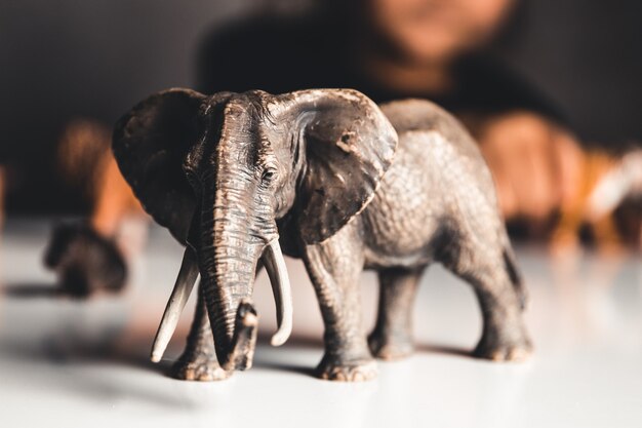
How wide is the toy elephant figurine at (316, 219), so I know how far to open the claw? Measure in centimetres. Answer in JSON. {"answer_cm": 9.9}
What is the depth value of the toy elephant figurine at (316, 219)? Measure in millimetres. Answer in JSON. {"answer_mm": 470}
